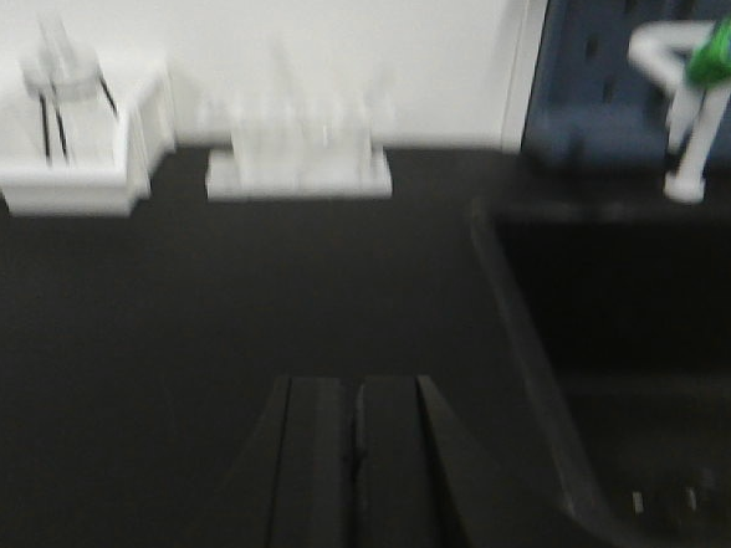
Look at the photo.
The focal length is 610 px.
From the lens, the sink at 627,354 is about 0.839 m away.
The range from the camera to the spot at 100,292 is 0.565 m.
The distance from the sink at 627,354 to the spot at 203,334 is 0.580 m.
